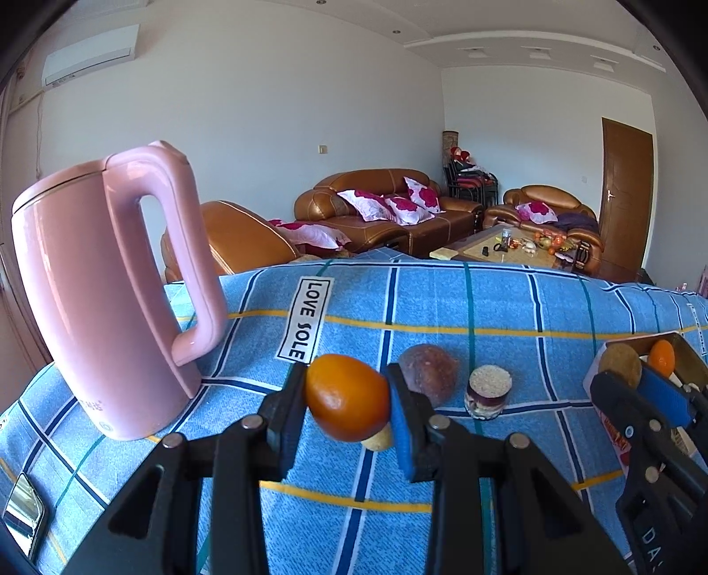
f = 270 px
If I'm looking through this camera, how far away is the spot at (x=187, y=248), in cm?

15.1 cm

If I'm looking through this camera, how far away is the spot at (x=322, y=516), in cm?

12.1 cm

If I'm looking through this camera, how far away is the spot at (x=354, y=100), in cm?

234.6 cm

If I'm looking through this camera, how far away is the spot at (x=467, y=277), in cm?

26.2 cm

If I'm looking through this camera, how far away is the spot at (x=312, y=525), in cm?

11.5 cm

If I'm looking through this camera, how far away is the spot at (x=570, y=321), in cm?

21.4 cm

